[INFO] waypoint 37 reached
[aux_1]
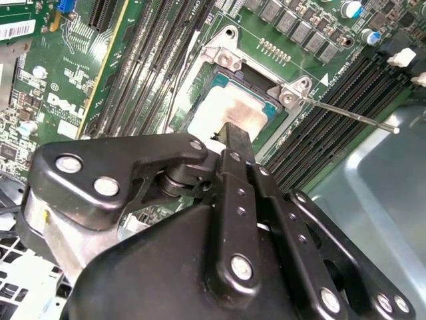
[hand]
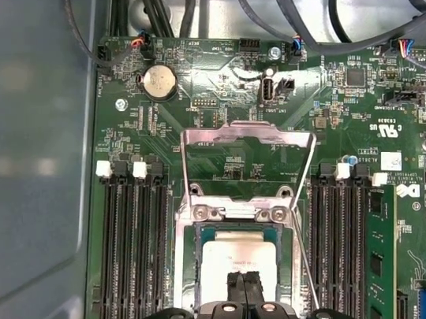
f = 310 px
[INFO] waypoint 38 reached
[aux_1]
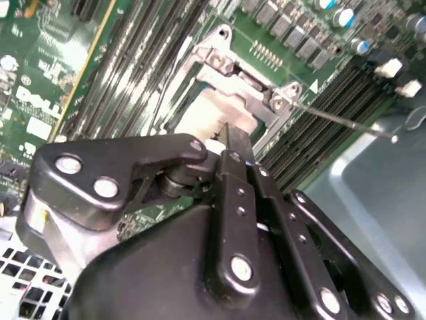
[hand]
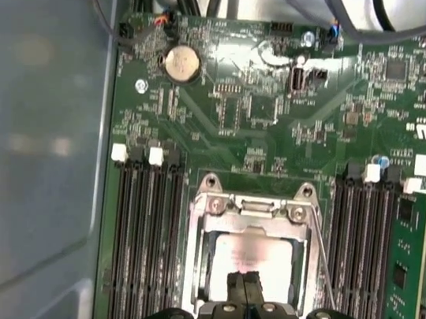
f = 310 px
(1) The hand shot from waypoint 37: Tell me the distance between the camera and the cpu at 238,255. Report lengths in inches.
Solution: Its depth is about 7.1 inches.
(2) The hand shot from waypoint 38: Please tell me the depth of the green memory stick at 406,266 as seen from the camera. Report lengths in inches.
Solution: Around 6.1 inches.
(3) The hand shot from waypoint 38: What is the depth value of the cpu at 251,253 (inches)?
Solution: Roughly 6.8 inches from the viewpoint.
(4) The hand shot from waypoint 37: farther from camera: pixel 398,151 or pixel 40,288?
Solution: Pixel 398,151 lies farther out.
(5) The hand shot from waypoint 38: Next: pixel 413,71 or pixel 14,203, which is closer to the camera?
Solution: It looks like pixel 14,203 is nearer.
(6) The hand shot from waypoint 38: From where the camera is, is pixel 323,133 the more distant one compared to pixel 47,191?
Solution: yes
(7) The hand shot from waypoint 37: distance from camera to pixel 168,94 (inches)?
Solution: Roughly 7.5 inches from the viewpoint.
